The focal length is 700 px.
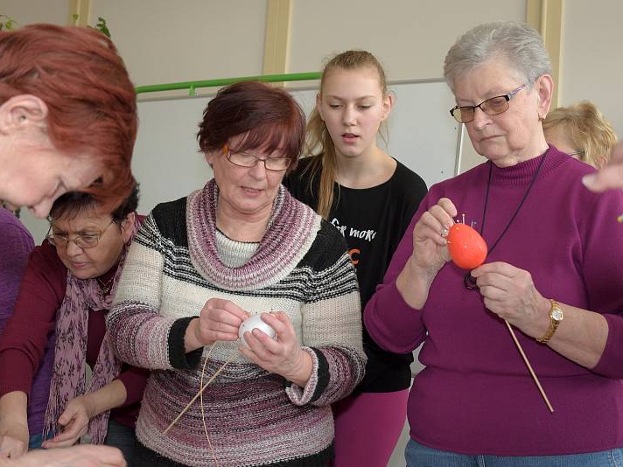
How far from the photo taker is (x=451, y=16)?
3586 millimetres

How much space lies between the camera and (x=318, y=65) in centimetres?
398

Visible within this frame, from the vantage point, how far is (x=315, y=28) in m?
4.02

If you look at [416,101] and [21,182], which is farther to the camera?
[416,101]

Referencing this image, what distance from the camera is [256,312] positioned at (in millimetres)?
1606

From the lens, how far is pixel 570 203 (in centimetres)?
141

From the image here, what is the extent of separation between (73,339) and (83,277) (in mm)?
181

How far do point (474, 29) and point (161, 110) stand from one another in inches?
106

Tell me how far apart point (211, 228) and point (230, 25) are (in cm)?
293

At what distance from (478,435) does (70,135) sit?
947mm

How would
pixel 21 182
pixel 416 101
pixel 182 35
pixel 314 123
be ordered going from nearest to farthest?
pixel 21 182 → pixel 314 123 → pixel 416 101 → pixel 182 35

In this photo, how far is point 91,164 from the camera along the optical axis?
113 cm

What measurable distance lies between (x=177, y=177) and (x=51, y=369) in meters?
1.96

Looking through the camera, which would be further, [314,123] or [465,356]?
[314,123]

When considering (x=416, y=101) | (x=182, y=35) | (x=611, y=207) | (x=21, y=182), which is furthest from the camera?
(x=182, y=35)

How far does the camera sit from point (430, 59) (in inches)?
143

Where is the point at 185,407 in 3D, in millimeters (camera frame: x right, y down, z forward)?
(-282, 390, 1566)

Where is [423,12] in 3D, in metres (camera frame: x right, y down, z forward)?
(0.58, -1.16, 3.67)

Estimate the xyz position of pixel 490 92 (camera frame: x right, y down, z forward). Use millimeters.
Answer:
(385, -304, 1508)

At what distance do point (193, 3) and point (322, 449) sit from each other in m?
3.55

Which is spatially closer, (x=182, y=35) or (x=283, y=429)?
(x=283, y=429)

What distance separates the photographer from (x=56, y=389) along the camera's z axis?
1956 millimetres

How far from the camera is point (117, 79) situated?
1.10 metres
